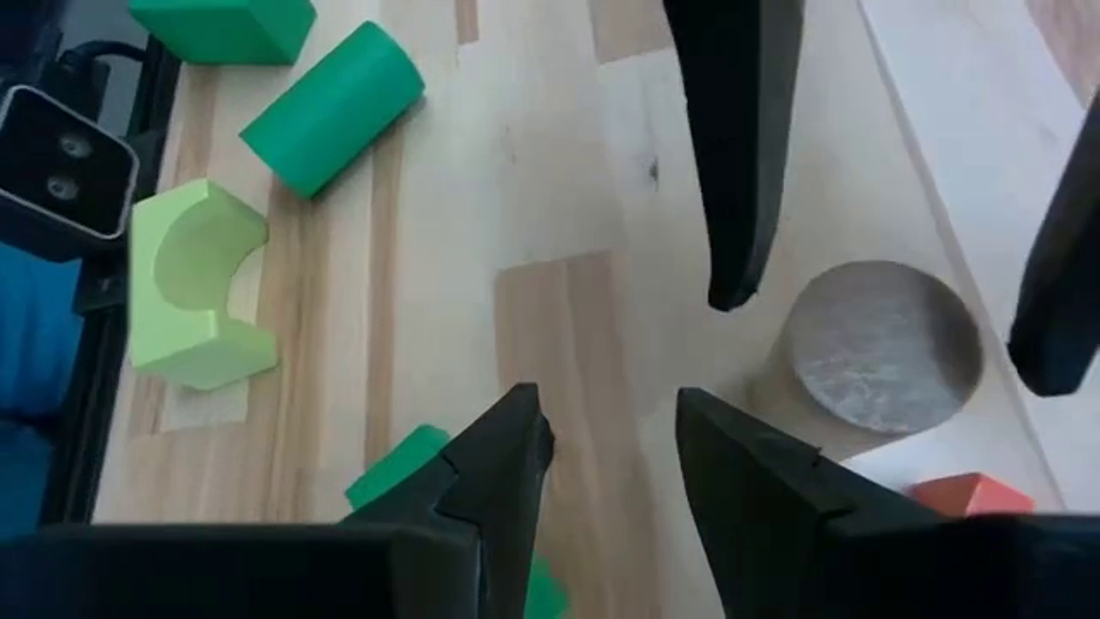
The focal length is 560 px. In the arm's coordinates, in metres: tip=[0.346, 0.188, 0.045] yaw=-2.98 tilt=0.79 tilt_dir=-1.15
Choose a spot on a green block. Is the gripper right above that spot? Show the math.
Green block: at (349, 97)
Where the gripper would land: (641, 448)
Error right in the picture: about -0.089 m
Error up in the picture: about 0.116 m
Picture right, in the arm's axes = (cos(yaw), sin(yaw)) = (cos(-2.98), sin(-2.98)) = (-0.987, -0.161)
Picture up, in the arm's axes = (-sin(yaw), cos(yaw)) = (0.161, -0.987)
Move = error right * picture right + error up * picture up = -0.089 * (-0.987, -0.161) + 0.116 * (0.161, -0.987) = (0.107, -0.100) m
Goal = tip + move = (0.346, 0.188) + (0.107, -0.100) = (0.453, 0.088) m
Distance to move = sqrt(0.107^2 + (-0.100)^2) = 0.146 m
Lined up (within 0.02 m)? 0.146 >= 0.02, so no
